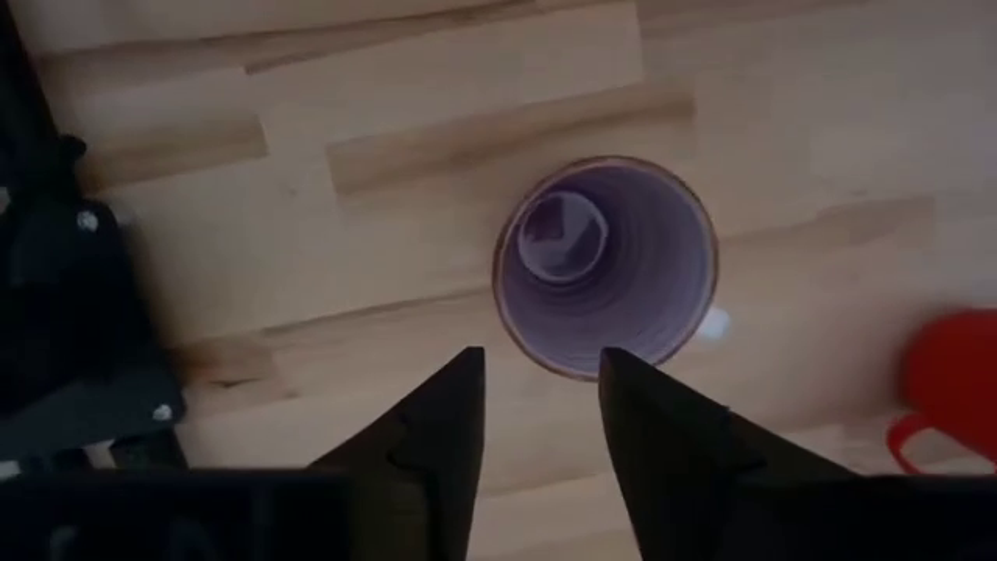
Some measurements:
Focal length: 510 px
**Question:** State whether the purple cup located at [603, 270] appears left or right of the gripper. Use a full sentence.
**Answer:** Aligning the TCP with the purple cup located at [603, 270] requires a shift to the right.

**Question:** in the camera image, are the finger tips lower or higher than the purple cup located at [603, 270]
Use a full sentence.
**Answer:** The finger tips are lower in the camera image.

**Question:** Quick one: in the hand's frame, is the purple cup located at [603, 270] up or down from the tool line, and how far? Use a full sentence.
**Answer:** The gripper's vertical error to the purple cup located at [603, 270], expressed in its own frame, is 3.1 centimeters down.

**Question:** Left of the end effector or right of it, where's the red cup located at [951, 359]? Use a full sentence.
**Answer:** With the gripper as reference, the red cup located at [951, 359] sits to the right.

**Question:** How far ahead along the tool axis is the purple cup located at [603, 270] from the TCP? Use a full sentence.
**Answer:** Ignoring sideways offset, the purple cup located at [603, 270] is ahead of the fingertips along the gripper's axis by 16.4 centimeters.

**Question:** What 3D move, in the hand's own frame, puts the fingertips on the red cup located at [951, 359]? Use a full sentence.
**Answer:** In the gripper's frame, the offset from the fingertips to the red cup located at [951, 359] is 24.7 centimeters right, 8.2 centimeters down and 15.9 centimeters forward.

